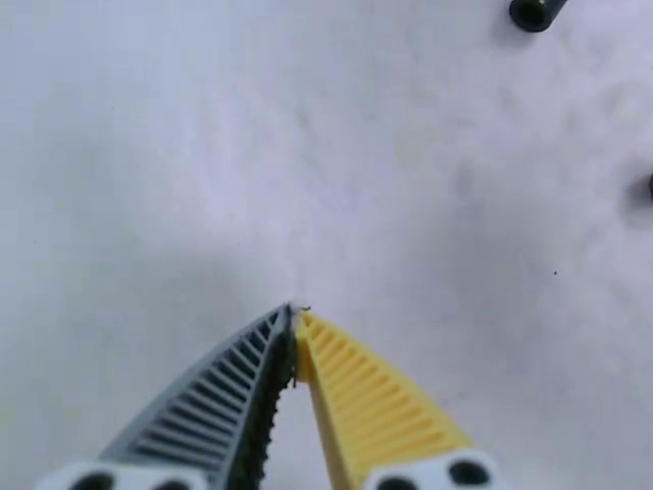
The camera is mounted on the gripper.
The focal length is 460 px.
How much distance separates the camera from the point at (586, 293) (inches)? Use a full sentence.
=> Relative to the camera, the point at (586, 293) sits at a depth of 6.4 inches.
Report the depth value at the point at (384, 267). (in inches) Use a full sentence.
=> Relative to the camera, the point at (384, 267) sits at a depth of 6.7 inches.
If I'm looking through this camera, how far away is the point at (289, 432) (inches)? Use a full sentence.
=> The distance between the camera and the point at (289, 432) comes out to 6.6 inches.
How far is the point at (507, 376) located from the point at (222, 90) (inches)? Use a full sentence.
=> The actual distance between the point at (507, 376) and the point at (222, 90) is close to 5.9 inches.
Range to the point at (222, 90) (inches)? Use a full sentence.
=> Relative to the camera, the point at (222, 90) sits at a depth of 7.2 inches.
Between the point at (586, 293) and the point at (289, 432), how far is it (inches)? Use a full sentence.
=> As the crow flies, the point at (289, 432) to the point at (586, 293) is 4.6 inches.
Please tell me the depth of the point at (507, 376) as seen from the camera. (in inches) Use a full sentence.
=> Measured from the camera, the point at (507, 376) is 6.4 inches away.
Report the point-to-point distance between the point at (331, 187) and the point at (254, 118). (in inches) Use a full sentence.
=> The distance from the point at (331, 187) to the point at (254, 118) is 1.6 inches.
